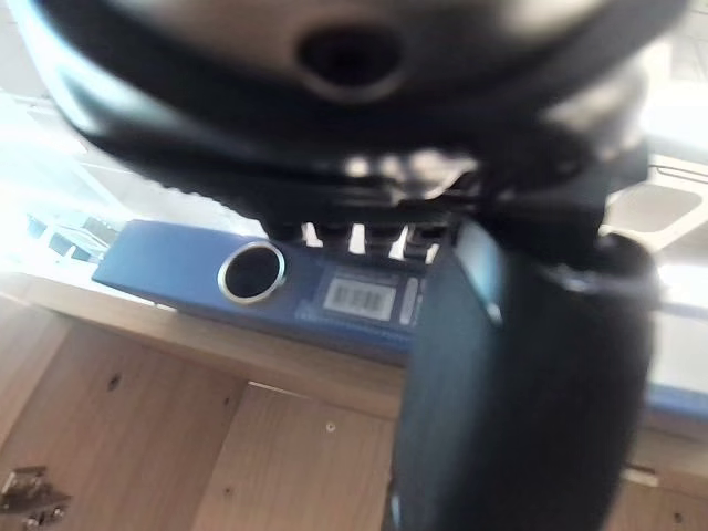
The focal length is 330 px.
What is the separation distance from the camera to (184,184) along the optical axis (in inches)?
2.41

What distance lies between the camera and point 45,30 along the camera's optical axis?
3.8cm

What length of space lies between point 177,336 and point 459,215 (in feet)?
0.40

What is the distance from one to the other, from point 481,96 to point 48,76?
0.191ft

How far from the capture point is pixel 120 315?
0.14 m

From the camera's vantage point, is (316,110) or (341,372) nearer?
(316,110)

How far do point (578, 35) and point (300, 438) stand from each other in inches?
15.52

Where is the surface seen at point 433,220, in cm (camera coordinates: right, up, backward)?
(1.3, 1.4, -6.9)

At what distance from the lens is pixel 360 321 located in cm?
10.1

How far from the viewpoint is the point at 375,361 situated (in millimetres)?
109

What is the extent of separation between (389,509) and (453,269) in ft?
0.18

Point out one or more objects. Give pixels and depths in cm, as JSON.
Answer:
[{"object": "white paper label", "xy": [363, 297], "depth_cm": 10.4}]

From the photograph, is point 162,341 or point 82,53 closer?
point 82,53

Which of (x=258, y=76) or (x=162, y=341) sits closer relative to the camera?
(x=258, y=76)

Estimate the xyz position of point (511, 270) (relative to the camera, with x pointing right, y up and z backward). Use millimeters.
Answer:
(20, 2, -46)

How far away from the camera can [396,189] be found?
2.38 inches

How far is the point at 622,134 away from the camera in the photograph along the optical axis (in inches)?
1.86

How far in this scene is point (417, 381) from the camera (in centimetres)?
6.7
